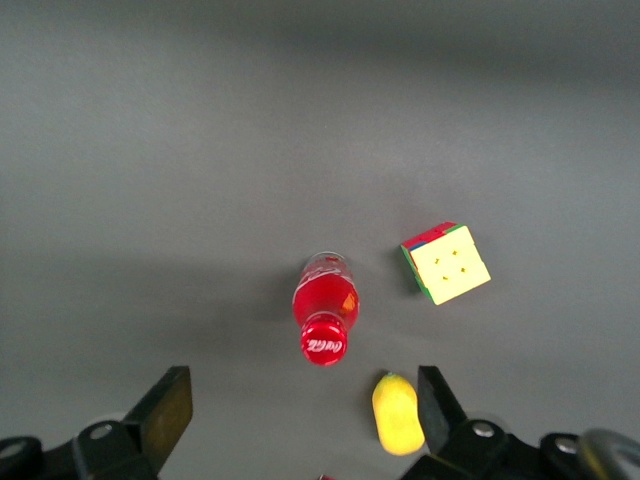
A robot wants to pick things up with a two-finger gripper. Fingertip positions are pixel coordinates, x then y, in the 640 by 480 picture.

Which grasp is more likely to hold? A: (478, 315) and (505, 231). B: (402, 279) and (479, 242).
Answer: B

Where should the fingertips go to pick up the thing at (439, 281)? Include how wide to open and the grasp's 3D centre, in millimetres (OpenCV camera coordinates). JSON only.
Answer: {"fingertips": [[404, 277], [476, 242]], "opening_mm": 79, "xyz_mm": [116, 20, 385]}

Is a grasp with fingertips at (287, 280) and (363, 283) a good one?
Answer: No

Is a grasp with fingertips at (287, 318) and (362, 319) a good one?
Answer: Yes

